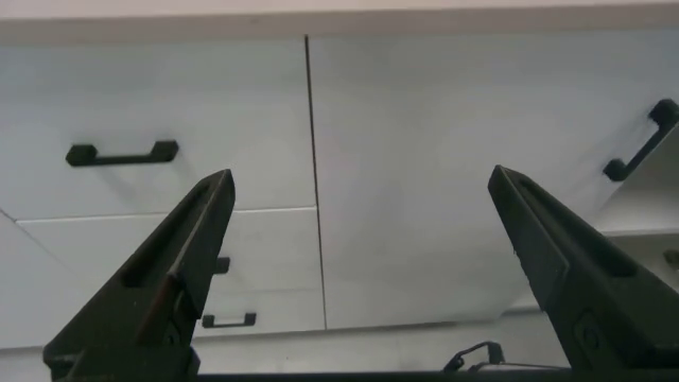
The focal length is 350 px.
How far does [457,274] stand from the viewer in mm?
567

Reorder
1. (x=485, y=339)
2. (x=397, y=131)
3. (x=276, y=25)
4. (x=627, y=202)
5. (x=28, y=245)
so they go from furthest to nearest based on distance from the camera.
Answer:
(x=485, y=339) > (x=627, y=202) > (x=28, y=245) > (x=397, y=131) > (x=276, y=25)

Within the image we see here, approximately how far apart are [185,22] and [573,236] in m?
0.244

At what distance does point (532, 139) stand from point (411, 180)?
126 millimetres

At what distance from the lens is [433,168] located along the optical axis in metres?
0.368

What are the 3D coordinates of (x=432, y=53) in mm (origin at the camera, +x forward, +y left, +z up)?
(262, -72, 106)

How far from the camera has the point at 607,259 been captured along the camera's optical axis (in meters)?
0.085

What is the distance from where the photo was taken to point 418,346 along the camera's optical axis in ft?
2.635

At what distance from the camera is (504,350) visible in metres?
0.801

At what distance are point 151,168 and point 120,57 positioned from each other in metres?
0.122

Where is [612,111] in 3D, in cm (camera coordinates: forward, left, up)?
(32.2, -25.8, 7.7)

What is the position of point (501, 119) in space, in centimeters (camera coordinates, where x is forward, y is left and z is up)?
(32.0, -15.2, 6.9)

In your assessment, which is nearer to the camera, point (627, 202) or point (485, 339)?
point (627, 202)

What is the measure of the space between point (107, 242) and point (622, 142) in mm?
608

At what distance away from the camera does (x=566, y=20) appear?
0.237 meters

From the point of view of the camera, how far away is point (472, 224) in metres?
0.458

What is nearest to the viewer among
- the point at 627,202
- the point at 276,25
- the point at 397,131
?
the point at 276,25

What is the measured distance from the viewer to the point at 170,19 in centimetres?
22.2

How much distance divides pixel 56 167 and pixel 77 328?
347 mm

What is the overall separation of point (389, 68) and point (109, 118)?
0.235 m

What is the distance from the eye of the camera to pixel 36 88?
262 millimetres

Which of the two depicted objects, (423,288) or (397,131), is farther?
(423,288)
